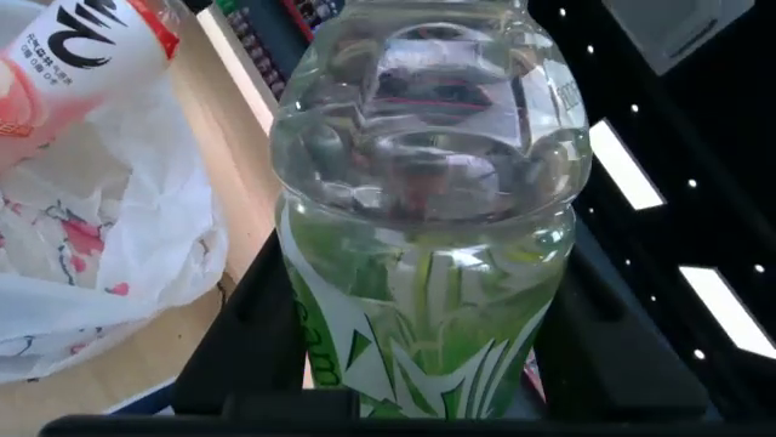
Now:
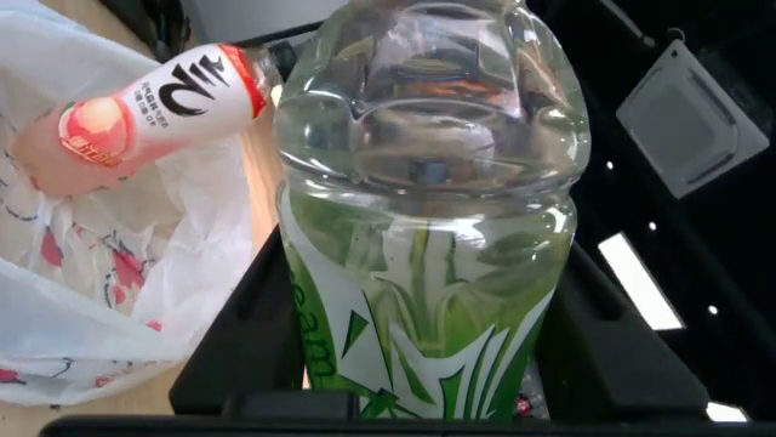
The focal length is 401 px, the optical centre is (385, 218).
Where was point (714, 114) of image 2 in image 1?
out of view
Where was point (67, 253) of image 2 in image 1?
[7, 233]
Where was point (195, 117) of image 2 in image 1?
[100, 67]
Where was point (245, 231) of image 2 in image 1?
[202, 177]
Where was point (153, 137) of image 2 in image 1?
[60, 97]
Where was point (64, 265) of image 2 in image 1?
[7, 245]
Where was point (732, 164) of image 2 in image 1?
[715, 31]
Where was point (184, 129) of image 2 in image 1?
[92, 83]
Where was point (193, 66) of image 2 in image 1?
[78, 7]
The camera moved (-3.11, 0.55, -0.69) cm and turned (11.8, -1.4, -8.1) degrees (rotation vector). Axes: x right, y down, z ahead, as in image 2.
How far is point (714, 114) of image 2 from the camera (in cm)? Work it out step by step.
Match in image 1: out of view, so can't triangulate
Estimated depth: about 225.8 cm
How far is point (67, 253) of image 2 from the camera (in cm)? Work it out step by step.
Match in image 1: (7, 233)
Lens distortion: small
Corrected for the turn = (7, 233) rotated by (-11.8, 1.4, 8.1) degrees = (15, 263)
Shift in x = 15 - 67 = -52 px
Pixels from centre = 15 - 385 = -370 px
Depth = (focal length * move right - pixels from centre * move ahead) / shift = (401 * (-3.11) - (-370) * (-0.69)) / (-52) = (-1247.11 - 255.3) / (-52) = -1502.41 / (-52) = 28.9 cm
